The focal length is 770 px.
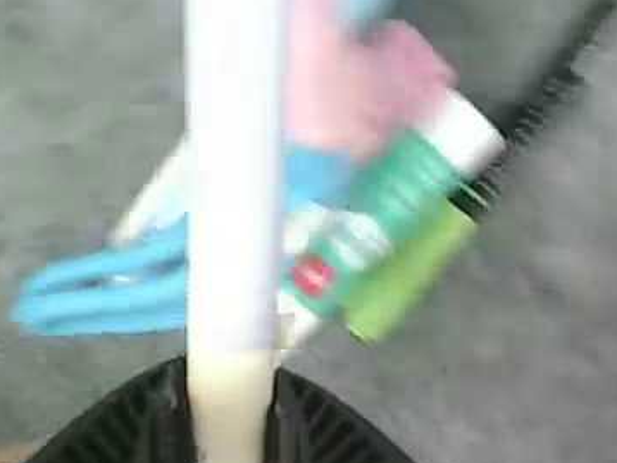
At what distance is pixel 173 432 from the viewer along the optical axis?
118 millimetres

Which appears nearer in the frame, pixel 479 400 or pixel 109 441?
pixel 109 441

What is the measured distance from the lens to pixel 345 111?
0.176 m

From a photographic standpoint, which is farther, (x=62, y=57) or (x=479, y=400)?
(x=479, y=400)

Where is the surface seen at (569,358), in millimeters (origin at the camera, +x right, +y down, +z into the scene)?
(71, 35, 214)

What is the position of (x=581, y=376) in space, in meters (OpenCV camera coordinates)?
(0.075, 0.040, 0.216)

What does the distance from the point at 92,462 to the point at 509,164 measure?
13.4 cm

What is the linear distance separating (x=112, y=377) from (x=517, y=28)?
13.5 centimetres

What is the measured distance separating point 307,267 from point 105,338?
60 mm

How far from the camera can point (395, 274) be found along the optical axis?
19.3 cm

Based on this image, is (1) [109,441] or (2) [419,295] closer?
(1) [109,441]

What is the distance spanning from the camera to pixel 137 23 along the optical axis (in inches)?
7.13

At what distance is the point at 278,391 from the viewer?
12.7cm

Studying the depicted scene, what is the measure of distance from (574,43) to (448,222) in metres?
0.052

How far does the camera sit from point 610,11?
19.1 cm

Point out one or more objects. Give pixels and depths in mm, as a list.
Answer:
- white pen (235, 164): 102 mm
- green marker (405, 224): 182 mm

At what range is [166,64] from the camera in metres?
0.184

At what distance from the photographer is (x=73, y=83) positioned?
0.602 ft
